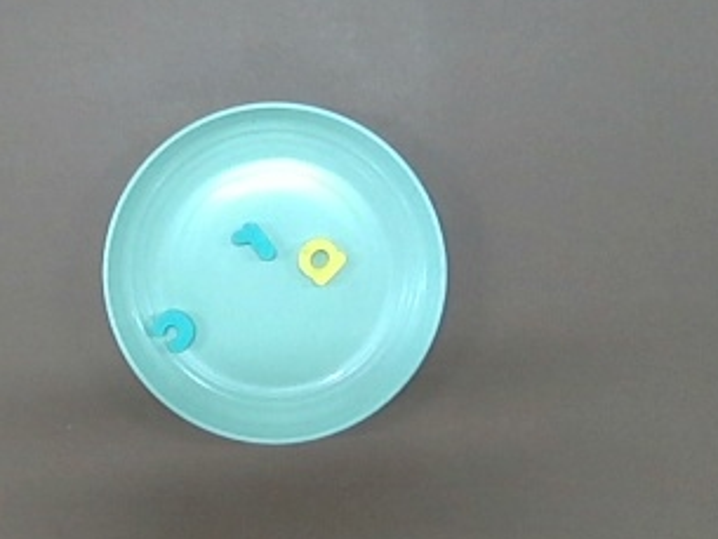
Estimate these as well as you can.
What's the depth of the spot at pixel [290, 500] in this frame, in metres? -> Approximately 0.558 metres.
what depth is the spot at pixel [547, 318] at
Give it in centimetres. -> Around 56.4 centimetres.
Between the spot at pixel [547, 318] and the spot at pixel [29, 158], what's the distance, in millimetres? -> 324 millimetres or so.
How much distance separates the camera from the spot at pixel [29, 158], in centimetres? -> Roughly 52.6 centimetres from the viewpoint.
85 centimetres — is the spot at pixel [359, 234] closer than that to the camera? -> yes
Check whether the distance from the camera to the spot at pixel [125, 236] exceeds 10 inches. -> yes
